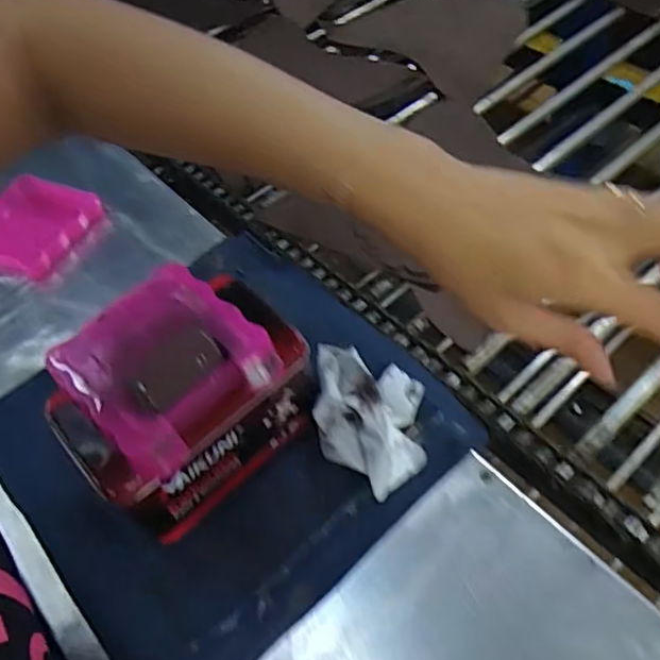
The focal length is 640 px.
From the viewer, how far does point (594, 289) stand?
26.5 cm

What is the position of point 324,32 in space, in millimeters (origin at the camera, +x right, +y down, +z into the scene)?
(-7, -392, 847)

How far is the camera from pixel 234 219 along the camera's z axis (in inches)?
26.61

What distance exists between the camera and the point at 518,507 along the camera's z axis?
1.480 feet

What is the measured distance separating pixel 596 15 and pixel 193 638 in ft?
2.744

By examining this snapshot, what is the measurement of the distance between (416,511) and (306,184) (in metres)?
0.256

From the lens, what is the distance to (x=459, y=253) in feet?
0.919

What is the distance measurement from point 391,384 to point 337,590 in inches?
6.04

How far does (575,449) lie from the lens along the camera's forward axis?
0.499 meters

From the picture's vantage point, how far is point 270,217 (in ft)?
2.202

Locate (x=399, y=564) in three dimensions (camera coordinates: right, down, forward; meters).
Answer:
(0.047, 0.159, 0.435)

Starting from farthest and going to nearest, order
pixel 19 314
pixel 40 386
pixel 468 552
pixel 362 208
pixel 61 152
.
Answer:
pixel 61 152 > pixel 19 314 > pixel 40 386 > pixel 468 552 > pixel 362 208

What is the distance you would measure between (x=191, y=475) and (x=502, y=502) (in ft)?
0.710

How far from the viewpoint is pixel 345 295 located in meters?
0.595

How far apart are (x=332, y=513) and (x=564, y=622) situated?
0.543ft

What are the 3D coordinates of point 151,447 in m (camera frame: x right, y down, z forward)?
(-0.103, 0.068, 0.378)

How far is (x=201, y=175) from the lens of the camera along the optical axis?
2.359 ft

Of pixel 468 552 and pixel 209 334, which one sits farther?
pixel 468 552

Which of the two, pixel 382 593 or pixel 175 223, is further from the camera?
pixel 175 223

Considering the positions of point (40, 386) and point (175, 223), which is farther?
point (175, 223)

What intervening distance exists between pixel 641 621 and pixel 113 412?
34.9 centimetres

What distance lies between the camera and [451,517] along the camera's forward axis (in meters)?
0.449

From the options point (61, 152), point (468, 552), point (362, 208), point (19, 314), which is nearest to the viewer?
point (362, 208)
